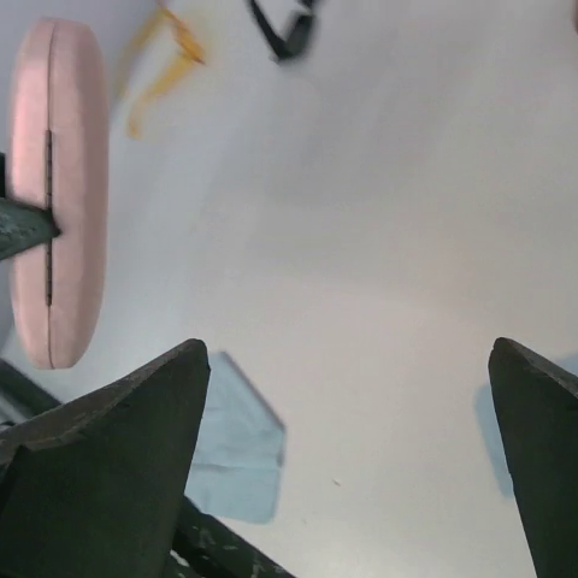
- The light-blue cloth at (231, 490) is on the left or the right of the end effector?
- Left.
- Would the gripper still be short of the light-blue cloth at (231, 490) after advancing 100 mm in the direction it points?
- No.
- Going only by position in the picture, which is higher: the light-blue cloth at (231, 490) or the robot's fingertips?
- The robot's fingertips.
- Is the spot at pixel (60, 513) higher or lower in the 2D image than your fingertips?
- Lower.
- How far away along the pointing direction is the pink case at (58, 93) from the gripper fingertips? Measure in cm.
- 10.5 cm.
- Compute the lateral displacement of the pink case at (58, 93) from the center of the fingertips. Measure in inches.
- Left by 4.4 in.
